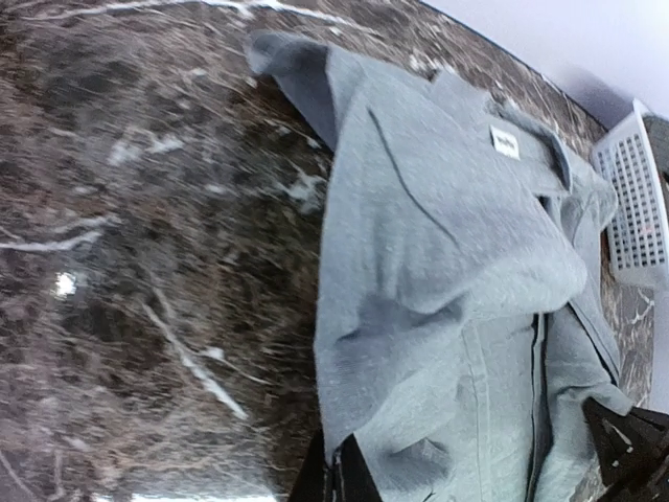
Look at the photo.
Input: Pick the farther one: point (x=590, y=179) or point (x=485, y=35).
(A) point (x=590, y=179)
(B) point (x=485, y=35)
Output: B
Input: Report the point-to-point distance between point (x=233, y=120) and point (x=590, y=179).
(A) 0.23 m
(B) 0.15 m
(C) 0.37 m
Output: C
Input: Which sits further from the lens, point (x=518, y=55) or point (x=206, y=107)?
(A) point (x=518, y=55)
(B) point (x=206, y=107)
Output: A
